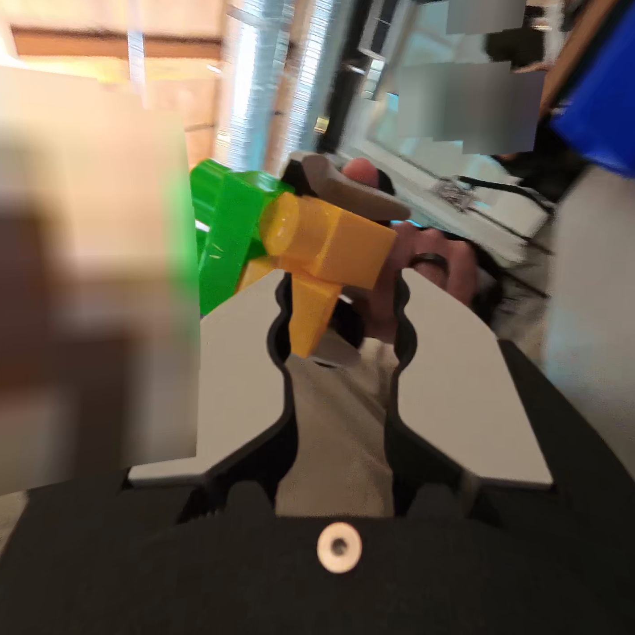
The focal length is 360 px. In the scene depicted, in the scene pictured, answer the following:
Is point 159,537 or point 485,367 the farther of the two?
point 485,367

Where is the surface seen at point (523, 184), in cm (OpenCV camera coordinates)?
(113.2, -73.9, 185.4)

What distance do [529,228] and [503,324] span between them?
1.78m

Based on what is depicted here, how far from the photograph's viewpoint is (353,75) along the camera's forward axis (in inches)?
176.24

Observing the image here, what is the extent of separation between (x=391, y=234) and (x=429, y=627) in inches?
5.81

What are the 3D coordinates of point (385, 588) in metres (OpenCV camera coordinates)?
(0.009, 0.034, 0.047)

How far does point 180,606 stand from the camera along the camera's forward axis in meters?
0.05

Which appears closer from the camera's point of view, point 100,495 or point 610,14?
point 100,495

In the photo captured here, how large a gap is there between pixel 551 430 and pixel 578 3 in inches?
30.36

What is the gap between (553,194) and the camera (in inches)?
69.28

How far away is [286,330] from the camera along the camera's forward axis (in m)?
0.10

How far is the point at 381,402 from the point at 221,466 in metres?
0.42

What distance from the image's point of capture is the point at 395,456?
0.07 meters

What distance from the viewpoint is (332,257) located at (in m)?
0.15

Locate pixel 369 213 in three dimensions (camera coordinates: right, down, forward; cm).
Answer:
(2.7, -5.4, 18.0)

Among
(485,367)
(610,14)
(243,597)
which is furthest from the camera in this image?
(610,14)

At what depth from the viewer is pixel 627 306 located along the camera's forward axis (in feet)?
0.76

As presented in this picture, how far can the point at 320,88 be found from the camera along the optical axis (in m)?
3.34

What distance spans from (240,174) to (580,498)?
0.14 meters

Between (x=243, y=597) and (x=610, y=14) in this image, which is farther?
(x=610, y=14)

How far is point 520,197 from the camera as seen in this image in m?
4.47

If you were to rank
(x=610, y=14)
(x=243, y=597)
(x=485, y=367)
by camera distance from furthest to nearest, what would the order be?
(x=610, y=14) → (x=485, y=367) → (x=243, y=597)

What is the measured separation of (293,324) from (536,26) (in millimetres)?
2201
